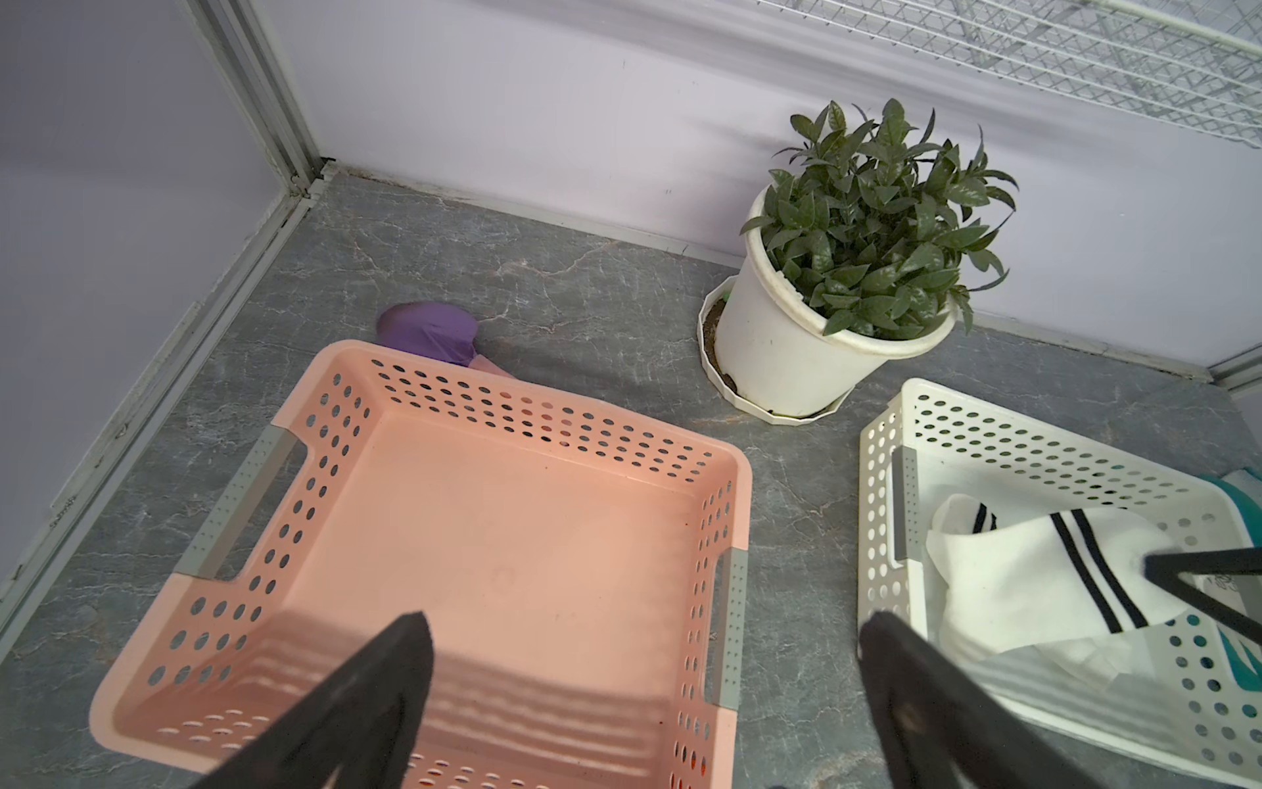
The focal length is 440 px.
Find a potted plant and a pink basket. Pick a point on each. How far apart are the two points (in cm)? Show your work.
Potted plant: pixel (861, 231), depth: about 31.8 cm
Pink basket: pixel (501, 505), depth: about 34.3 cm
Difference across the image: about 32.6 cm
Depth difference = 34.3 - 31.8 = 2.5 cm
Straight-line distance = sqrt(difference across the image^2 + depth difference^2) = sqrt(32.6^2 + 2.5^2) = 32.7 cm
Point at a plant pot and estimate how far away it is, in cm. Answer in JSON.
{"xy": [791, 368], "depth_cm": 35.6}
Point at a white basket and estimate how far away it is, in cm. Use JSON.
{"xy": [944, 445], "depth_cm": 43.2}
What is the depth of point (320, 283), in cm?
40.9
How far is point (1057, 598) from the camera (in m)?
0.31
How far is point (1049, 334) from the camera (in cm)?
55.7
